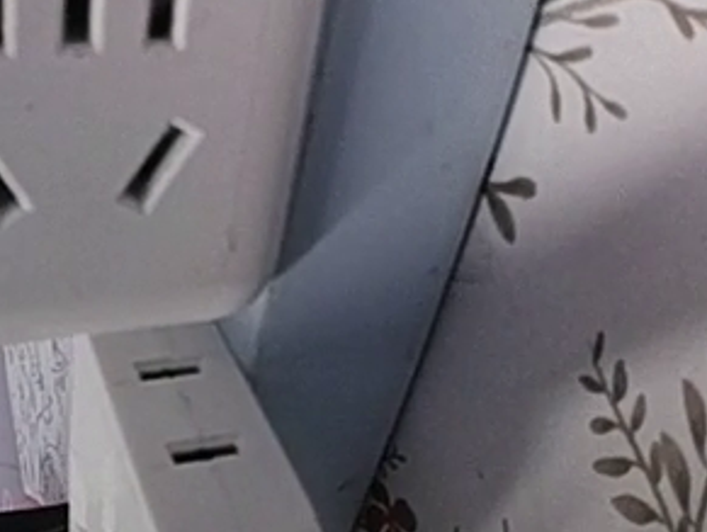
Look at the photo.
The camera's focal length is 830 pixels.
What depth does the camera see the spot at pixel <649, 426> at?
7.6 centimeters
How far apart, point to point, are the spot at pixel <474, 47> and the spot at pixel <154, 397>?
5.1 centimeters
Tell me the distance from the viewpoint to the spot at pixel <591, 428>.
8.3 centimeters
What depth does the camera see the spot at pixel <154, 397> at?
8.9 centimeters
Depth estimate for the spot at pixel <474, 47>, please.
8.3 centimeters
